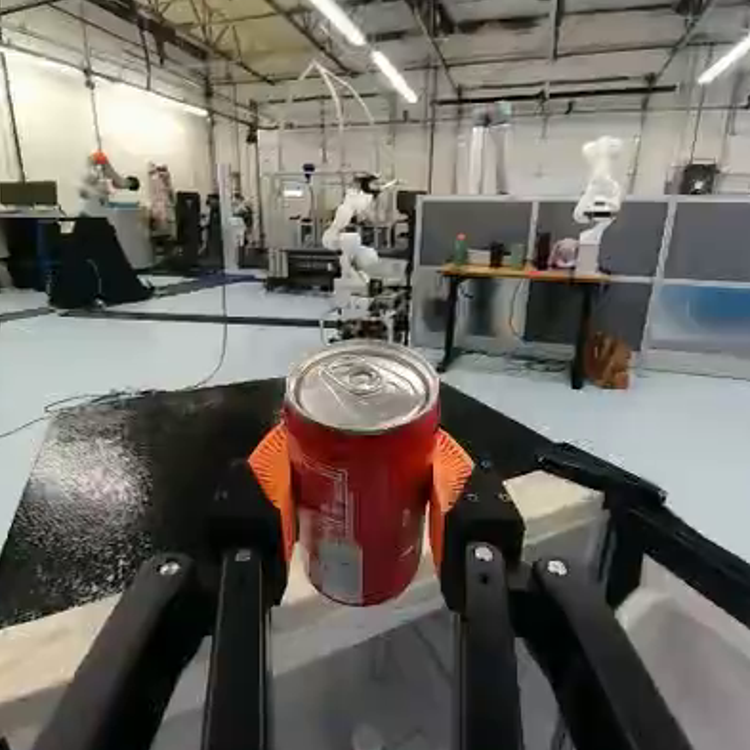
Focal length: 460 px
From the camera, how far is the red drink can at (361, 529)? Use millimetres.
Its depth is about 175 millimetres.
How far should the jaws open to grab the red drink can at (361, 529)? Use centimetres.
5.0 centimetres, roughly.
